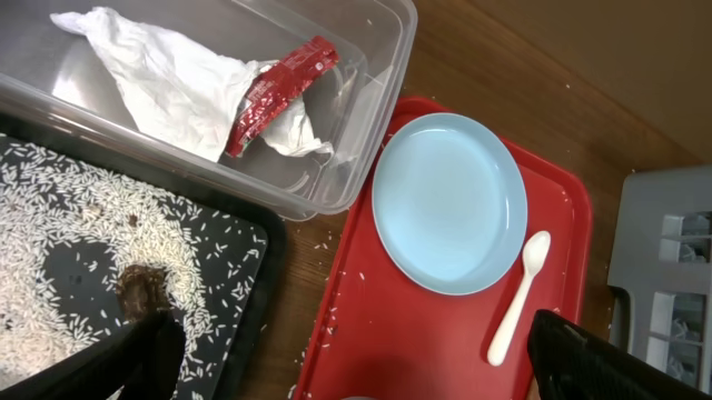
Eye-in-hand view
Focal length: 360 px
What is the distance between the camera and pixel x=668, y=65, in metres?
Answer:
0.56 metres
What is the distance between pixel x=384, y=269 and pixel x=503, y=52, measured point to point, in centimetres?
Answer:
31 centimetres
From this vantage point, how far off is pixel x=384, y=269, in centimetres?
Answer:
35 centimetres
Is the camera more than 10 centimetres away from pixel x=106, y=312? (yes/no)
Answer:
yes
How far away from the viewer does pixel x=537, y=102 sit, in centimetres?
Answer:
45 centimetres
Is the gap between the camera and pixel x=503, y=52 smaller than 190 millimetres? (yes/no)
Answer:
no
